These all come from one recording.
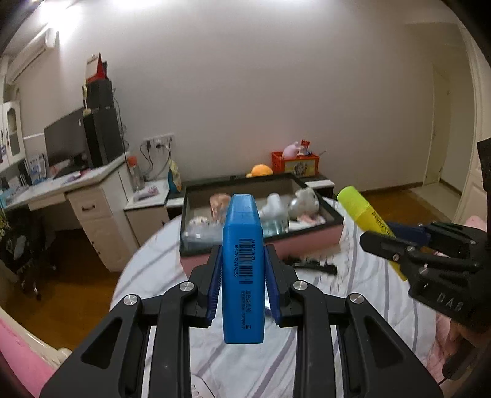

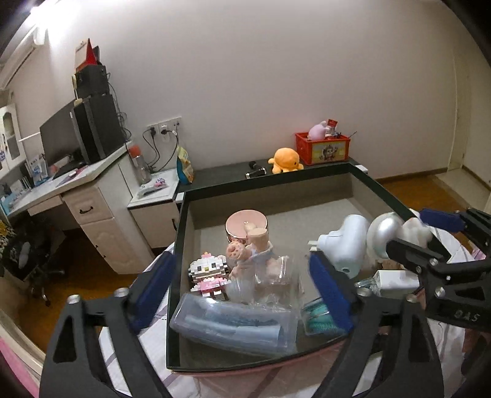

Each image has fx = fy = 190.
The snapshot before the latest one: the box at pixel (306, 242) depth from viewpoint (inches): 11.8
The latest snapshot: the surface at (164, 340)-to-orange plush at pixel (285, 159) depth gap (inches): 34.1
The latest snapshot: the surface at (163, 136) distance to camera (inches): 44.1
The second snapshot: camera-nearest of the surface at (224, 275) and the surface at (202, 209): surface at (224, 275)
